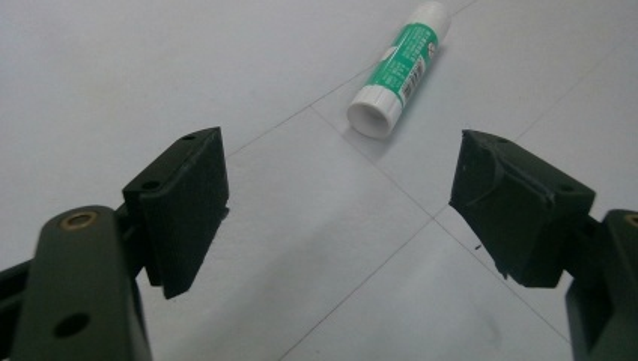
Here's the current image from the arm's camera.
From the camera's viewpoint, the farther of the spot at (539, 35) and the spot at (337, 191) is the spot at (539, 35).
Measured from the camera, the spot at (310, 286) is 5 inches away.
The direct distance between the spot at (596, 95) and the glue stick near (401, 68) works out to 5 inches.
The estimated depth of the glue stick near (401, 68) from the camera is 7 inches.
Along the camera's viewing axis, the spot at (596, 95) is 8 inches out.
